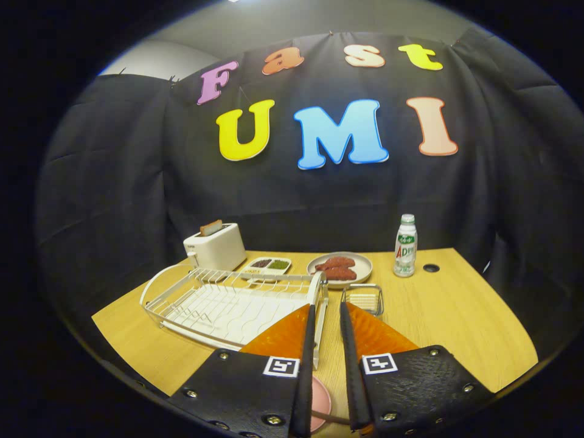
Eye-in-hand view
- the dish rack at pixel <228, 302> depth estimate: 46.3 cm.
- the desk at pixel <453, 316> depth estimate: 25.1 cm.
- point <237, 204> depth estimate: 85.1 cm.
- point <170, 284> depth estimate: 62.2 cm.
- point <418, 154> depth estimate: 55.9 cm.
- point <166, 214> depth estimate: 99.4 cm.
